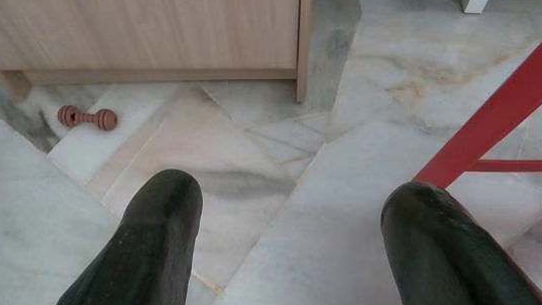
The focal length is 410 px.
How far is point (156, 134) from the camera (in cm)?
78.7
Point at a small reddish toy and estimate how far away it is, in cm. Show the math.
Location: (69, 114)
Edge pixels: (57, 115), (116, 120)
Size in pixels = √((116 − 57)² + (120 − 115)²) = 59 px
Actual size ≈ 11.9 cm
Distance from the camera = focal length × actual size ÷ size in pixels = 410 × 11.9 ÷ 59 = 82.7 cm
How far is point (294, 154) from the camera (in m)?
0.753
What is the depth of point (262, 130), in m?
0.782
